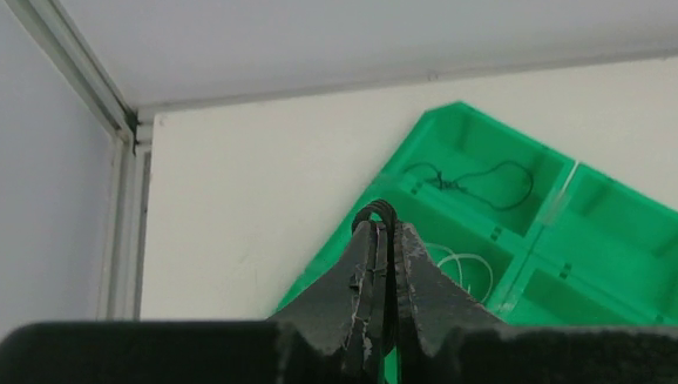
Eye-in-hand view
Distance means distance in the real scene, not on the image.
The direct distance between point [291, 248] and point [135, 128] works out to 11.0 inches.
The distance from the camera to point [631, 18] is 24.5 inches.
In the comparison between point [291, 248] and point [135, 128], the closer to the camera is point [291, 248].
